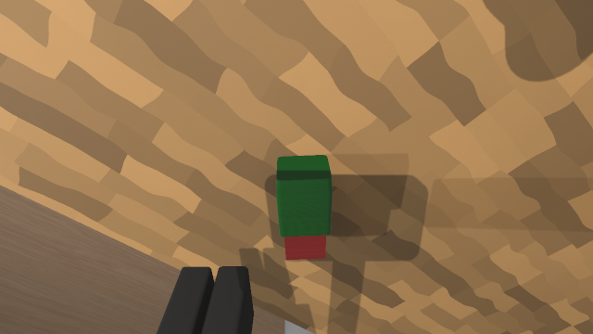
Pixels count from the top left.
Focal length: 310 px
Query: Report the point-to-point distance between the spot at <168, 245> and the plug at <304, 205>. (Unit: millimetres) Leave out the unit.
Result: 82
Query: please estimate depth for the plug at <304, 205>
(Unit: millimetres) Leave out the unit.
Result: 121
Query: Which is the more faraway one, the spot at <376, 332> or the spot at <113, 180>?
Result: spot at <376, 332>
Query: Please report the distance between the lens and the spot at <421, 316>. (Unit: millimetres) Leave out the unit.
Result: 199
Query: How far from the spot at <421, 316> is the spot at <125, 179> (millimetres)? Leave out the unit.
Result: 193
